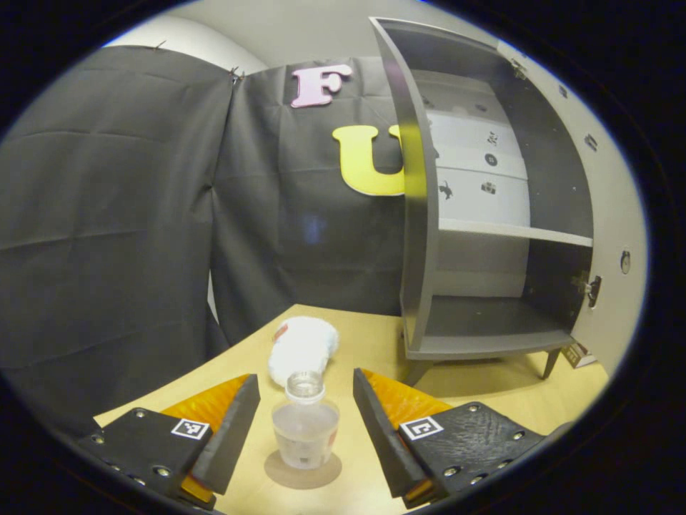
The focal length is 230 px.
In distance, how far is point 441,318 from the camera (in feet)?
1.391

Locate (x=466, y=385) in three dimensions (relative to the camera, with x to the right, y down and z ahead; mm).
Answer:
(268, 289, 347)

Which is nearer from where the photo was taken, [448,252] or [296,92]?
[448,252]

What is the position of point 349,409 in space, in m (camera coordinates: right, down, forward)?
(0.024, 0.283, 0.301)

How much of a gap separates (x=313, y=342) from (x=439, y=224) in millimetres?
309

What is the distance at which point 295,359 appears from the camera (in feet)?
1.155

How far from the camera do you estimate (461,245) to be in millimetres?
534

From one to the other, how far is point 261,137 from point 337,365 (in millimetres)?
985

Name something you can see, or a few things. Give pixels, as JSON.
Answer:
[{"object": "bottle", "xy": [306, 428]}, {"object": "coaster", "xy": [301, 476]}]

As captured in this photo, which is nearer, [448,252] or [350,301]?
[448,252]

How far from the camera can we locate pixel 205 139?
751 millimetres

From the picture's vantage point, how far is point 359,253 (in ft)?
2.518

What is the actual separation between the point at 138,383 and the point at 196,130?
1.183m

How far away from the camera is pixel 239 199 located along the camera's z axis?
0.807m

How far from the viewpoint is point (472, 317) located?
0.421m

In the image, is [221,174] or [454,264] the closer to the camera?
[454,264]

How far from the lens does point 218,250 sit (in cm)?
83.1

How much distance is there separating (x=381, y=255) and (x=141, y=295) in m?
0.818
